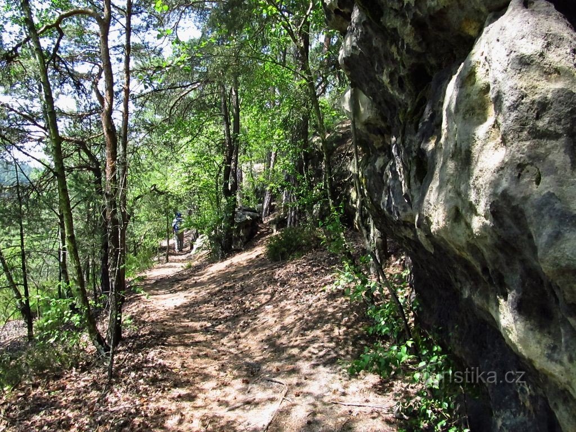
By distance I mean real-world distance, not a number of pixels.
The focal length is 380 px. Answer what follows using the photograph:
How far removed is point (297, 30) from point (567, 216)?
6.42 metres

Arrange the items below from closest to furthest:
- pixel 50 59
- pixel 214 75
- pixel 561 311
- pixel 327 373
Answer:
pixel 561 311 → pixel 327 373 → pixel 50 59 → pixel 214 75

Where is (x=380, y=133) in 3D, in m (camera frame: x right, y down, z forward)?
(1.16, -1.03, 4.74)

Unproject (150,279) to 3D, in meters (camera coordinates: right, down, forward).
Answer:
(-5.45, 2.51, 14.98)

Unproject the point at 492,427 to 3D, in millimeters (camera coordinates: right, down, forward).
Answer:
(1697, 1753, 3141)

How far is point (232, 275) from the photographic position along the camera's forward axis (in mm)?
11555

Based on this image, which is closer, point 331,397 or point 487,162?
point 487,162

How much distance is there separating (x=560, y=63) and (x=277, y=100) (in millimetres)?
9796

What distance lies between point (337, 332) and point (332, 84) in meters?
9.25

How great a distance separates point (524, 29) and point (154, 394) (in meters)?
5.63

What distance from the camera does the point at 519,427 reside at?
2705 mm

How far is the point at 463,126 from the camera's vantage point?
97.0 inches

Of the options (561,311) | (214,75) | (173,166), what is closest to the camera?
(561,311)

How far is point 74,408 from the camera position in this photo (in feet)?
16.5

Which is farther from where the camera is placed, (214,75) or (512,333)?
(214,75)

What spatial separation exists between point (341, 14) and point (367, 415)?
476 cm

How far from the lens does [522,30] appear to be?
207cm

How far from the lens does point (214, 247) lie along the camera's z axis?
15953 mm

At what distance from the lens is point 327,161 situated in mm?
7582

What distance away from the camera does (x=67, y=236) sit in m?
5.98

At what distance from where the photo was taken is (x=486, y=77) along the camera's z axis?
7.55 ft

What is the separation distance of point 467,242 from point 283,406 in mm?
3278

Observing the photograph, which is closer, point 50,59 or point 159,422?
point 159,422
